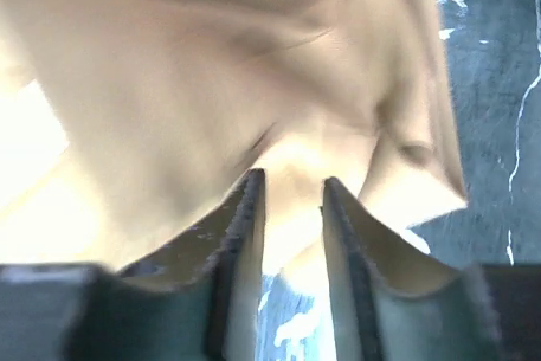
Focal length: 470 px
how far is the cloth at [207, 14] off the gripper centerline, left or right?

left 1.2 inches

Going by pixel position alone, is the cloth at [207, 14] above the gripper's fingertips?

yes

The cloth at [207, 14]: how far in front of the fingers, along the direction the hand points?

2.3 inches

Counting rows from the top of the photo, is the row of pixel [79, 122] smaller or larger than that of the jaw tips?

smaller

